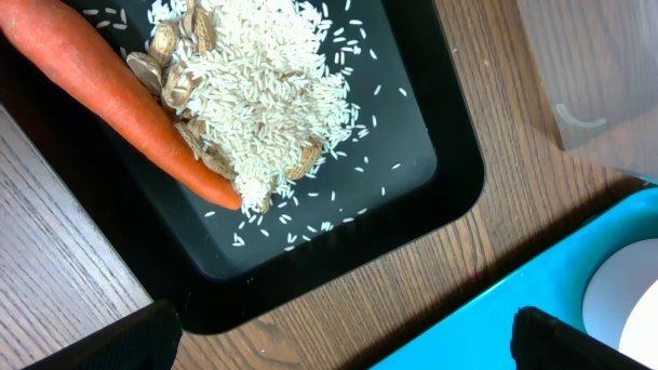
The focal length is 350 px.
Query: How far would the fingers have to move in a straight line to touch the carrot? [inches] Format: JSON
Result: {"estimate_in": 6.7}
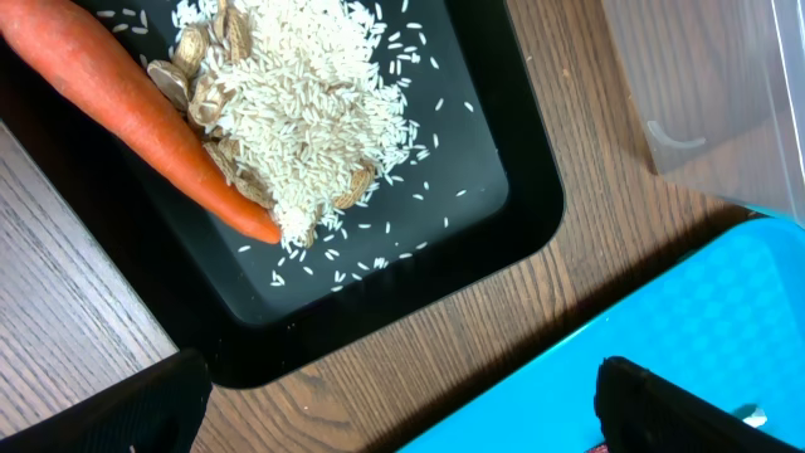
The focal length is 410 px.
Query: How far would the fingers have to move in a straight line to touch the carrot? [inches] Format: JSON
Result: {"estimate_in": 6.7}
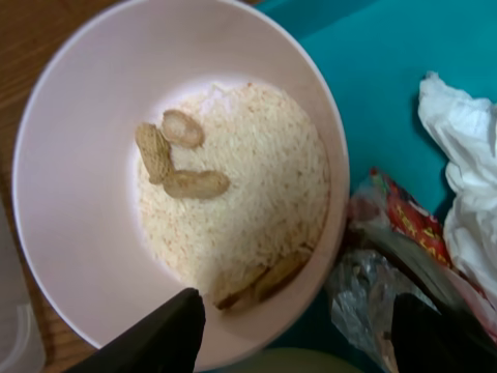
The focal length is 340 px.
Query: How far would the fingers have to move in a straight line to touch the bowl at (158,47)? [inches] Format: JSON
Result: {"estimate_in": 4.1}
